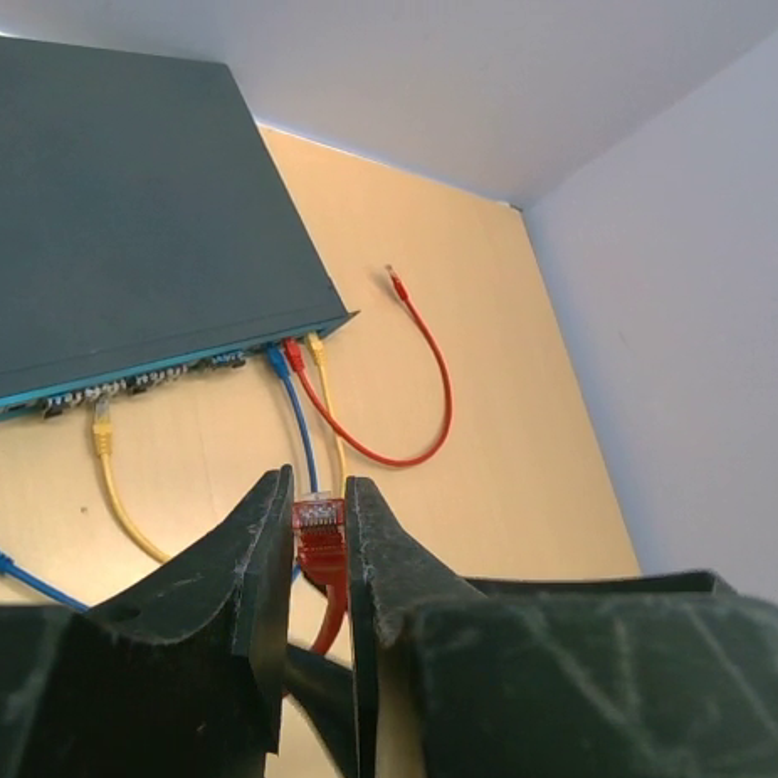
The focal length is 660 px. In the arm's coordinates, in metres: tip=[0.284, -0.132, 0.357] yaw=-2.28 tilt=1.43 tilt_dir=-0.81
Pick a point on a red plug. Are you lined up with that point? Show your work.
Red plug: at (318, 518)
Spot straight below the gripper: (2, 663)
Error right in the image: about 0.002 m
Error up in the image: about -0.007 m, after correcting for the viewing angle (in raw pixels, the point is above the landing spot)
Image right, in the arm's axes = (cos(yaw), sin(yaw)) = (cos(-2.28), sin(-2.28)) = (-0.651, -0.759)
Image up, in the arm's axes = (-sin(yaw), cos(yaw)) = (0.759, -0.651)
Move = error right * image right + error up * image up = 0.002 * (-0.651, -0.759) + (-0.007) * (0.759, -0.651) = (-0.007, 0.003) m
Goal = tip + move = (0.284, -0.132) + (-0.007, 0.003) = (0.277, -0.129) m
Length of the move = sqrt((-0.007)^2 + 0.003^2) = 0.008 m
Lined up (within 0.02 m)? 0.008 < 0.02, so yes
